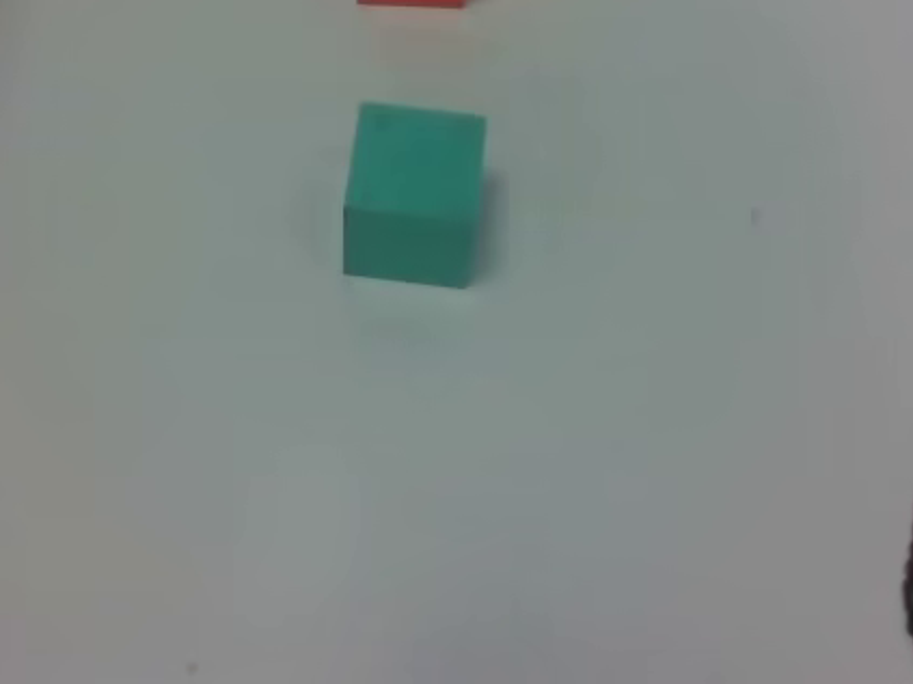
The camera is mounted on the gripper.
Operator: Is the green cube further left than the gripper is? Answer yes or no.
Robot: No.
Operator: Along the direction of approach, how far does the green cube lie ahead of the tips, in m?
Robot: Roughly 0.251 metres.
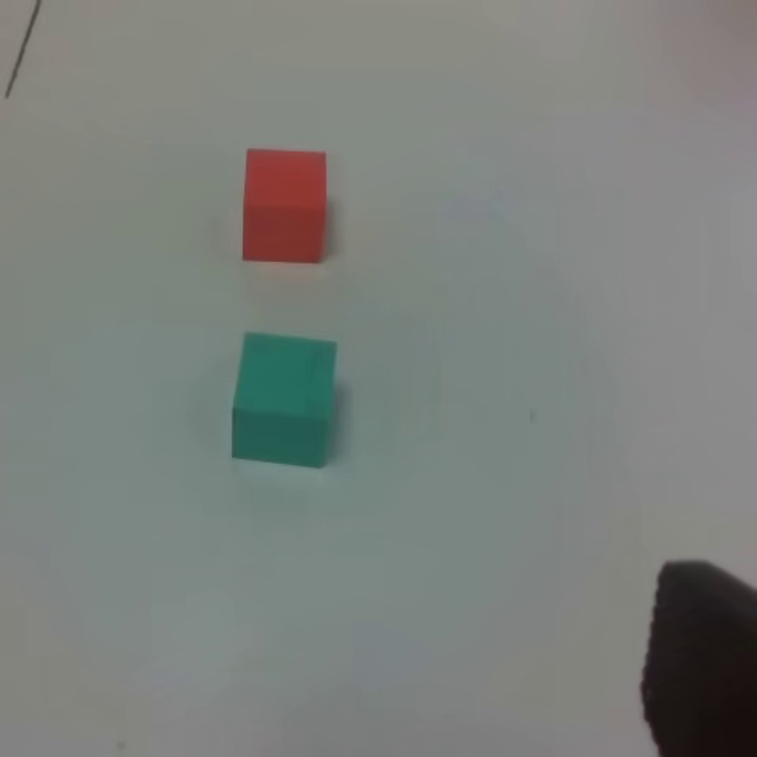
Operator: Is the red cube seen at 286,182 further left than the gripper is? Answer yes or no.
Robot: No.
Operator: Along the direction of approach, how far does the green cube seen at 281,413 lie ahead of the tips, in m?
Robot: Roughly 0.250 metres.
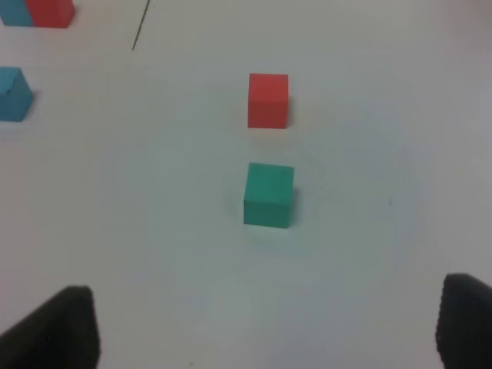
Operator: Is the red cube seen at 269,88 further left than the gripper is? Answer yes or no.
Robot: No.
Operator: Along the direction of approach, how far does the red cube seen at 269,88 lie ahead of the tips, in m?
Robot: Roughly 0.373 metres.
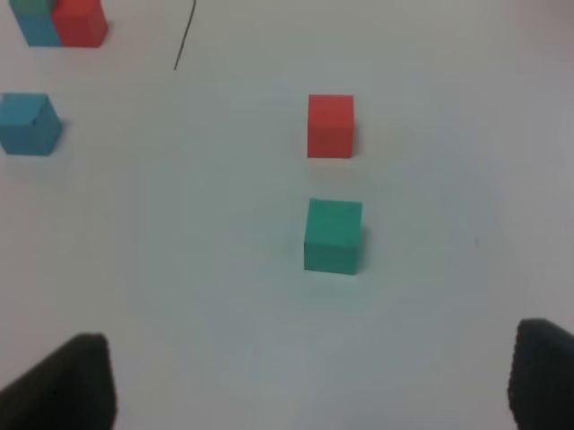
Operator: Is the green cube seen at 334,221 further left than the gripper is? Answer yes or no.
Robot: No.
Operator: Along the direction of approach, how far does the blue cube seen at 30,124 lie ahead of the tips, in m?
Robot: Roughly 0.368 metres.
